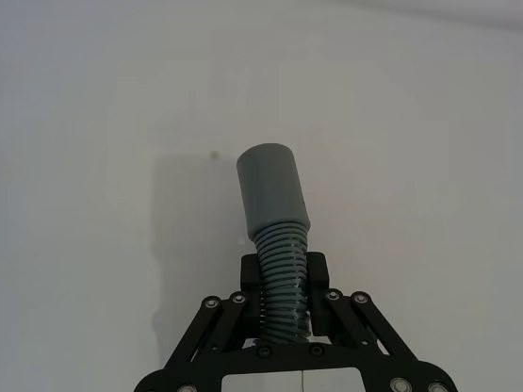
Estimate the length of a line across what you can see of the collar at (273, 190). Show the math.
Physical size ≈ 2.8 cm
Opposite edges: (242, 196), (300, 185)
Size in pixels = sqrt((300 - 242)^2 + (196 - 185)^2) = 59 px
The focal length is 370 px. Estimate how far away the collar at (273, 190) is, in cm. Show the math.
Distance from the camera = focal length * physical size / size in pixels = 370 * 2.8 / 59 = 17.6 cm
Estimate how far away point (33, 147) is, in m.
0.185
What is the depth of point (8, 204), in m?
0.172
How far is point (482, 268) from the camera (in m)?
0.172
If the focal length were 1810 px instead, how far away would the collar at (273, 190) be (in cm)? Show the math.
Distance from the camera = focal length * physical size / size in pixels = 1810 * 2.8 / 59 = 85.9 cm
